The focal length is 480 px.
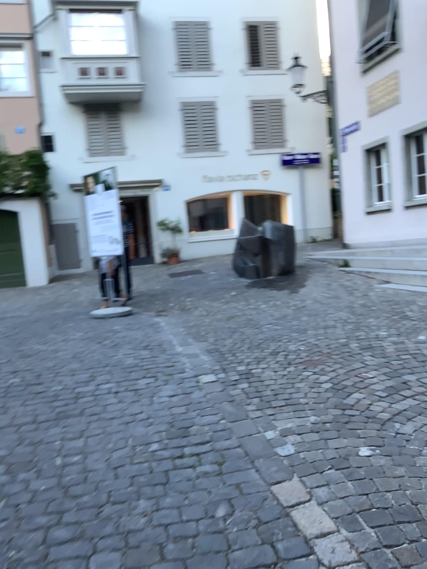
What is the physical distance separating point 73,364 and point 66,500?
243cm

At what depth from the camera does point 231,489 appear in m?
2.31

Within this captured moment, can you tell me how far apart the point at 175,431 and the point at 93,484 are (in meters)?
0.68

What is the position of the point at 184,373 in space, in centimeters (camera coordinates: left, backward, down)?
(24, -417, 83)

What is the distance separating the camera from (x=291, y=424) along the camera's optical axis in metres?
2.92

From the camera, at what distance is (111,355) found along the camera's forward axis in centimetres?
491

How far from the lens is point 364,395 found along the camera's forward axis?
3195mm

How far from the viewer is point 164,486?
239 cm

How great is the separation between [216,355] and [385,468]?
7.97 feet

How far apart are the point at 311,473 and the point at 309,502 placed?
0.24 m

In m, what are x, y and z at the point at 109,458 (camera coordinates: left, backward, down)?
(0.60, -2.75, 1.03)

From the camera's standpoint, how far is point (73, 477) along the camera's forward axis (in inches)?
101

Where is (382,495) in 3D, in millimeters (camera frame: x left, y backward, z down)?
(-755, -2123, 967)

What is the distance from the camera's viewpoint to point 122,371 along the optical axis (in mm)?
4371

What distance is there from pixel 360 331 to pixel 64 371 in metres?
2.89

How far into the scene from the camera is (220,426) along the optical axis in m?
3.02

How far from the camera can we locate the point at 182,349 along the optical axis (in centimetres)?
497
